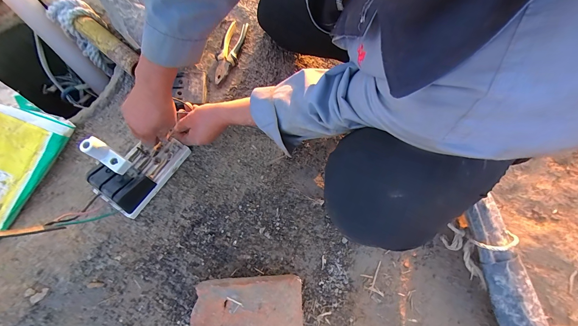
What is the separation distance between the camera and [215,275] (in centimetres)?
54.2

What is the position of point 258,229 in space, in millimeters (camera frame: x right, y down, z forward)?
(-68, 151, 589)

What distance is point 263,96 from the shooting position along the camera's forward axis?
1.427 feet

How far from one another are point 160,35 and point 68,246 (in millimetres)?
441

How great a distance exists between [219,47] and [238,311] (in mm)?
603

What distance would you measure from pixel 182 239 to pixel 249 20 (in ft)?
1.88

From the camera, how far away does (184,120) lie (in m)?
0.53

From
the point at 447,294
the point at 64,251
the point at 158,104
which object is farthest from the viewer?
the point at 447,294

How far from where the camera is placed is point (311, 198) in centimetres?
63.9

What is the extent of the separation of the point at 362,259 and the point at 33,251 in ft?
2.23

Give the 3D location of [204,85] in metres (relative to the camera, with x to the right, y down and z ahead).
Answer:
(-0.192, -0.175, 0.587)

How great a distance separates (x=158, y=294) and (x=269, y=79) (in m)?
0.53

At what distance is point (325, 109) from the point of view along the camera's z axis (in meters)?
0.33

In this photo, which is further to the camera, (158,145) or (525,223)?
(525,223)

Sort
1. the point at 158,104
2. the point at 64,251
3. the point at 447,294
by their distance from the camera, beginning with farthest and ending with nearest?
the point at 447,294 → the point at 64,251 → the point at 158,104

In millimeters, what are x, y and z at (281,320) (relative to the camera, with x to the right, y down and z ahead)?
(-14, 303, 500)

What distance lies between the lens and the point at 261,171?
2.008 ft

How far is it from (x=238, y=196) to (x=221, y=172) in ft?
0.23

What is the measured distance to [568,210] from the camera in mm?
660

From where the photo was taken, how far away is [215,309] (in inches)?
19.01

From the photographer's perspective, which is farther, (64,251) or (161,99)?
(64,251)

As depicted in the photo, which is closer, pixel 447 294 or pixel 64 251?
pixel 64 251

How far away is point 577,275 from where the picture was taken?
597 millimetres
